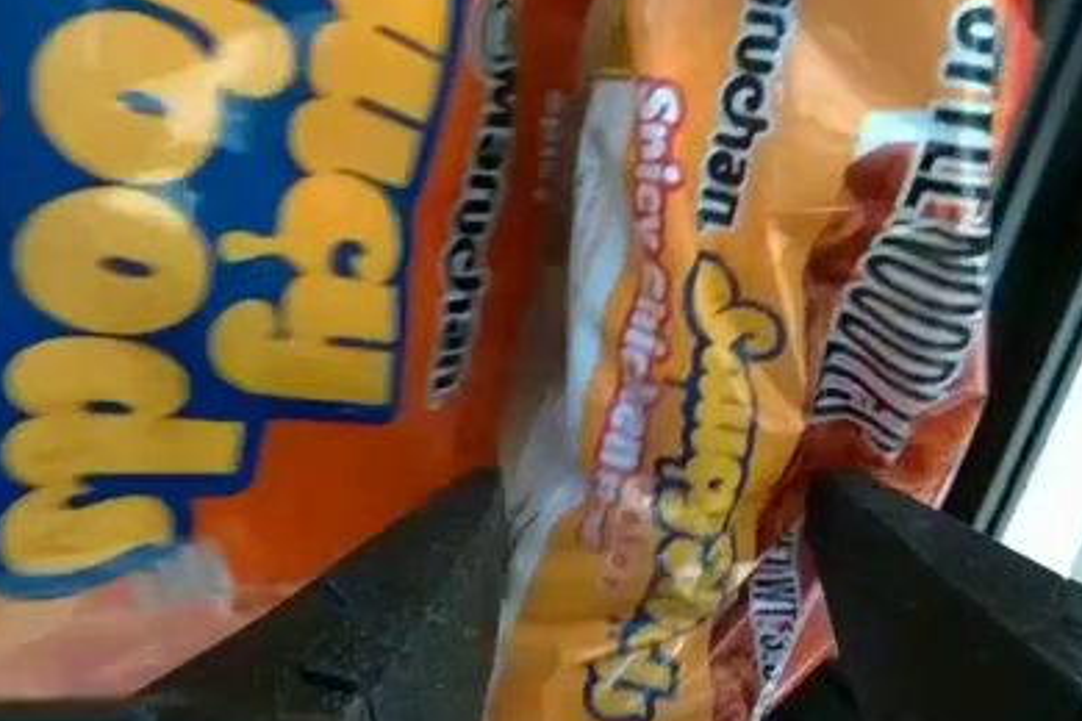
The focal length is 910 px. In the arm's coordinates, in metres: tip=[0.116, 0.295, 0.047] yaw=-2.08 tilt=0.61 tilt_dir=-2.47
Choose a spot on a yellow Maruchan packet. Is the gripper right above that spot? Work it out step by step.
Yellow Maruchan packet: pixel (811, 76)
Where the gripper would land: (685, 520)
Offset right in the image ≈ 0.016 m
Offset up in the image ≈ 0.050 m
Image right, in the arm's axes = (cos(yaw), sin(yaw)) = (cos(-2.08), sin(-2.08)) = (-0.487, -0.873)
Image up, in the arm's axes = (-sin(yaw), cos(yaw)) = (0.873, -0.487)
Move = offset right × image right + offset up × image up = 0.016 × (-0.487, -0.873) + 0.050 × (0.873, -0.487) = (0.036, -0.038) m
Goal = tip + move = (0.116, 0.295) + (0.036, -0.038) = (0.152, 0.257) m
Length of the move = √(0.036² + (-0.038)²) = 0.052 m
Lined up (within 0.02 m)? 0.052 ≥ 0.02, so no
